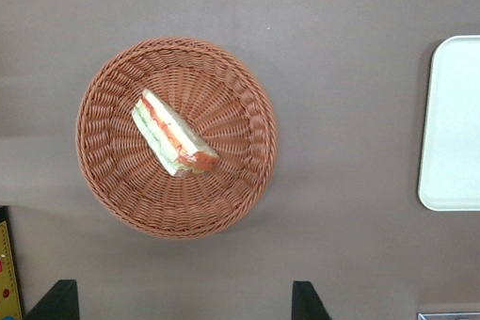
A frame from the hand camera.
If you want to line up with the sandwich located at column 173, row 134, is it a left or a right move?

To line up with the sandwich located at column 173, row 134, the gripper must shift left.

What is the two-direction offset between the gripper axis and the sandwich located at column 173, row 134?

In the tool frame, pointing the fingers straight at the sandwich located at column 173, row 134 calls for a shift of 4.0 cm to the left and 4.6 cm up.

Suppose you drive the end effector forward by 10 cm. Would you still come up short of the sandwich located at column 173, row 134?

yes

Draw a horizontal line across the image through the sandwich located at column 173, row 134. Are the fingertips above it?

No.

